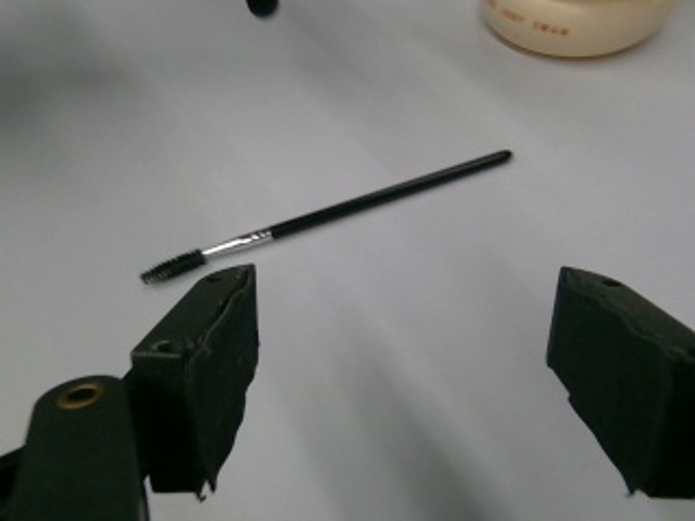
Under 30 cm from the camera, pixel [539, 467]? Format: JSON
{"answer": true}
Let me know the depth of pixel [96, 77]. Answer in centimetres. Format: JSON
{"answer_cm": 29.8}
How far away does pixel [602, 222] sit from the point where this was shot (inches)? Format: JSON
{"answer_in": 7.5}
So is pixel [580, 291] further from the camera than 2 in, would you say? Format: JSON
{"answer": true}
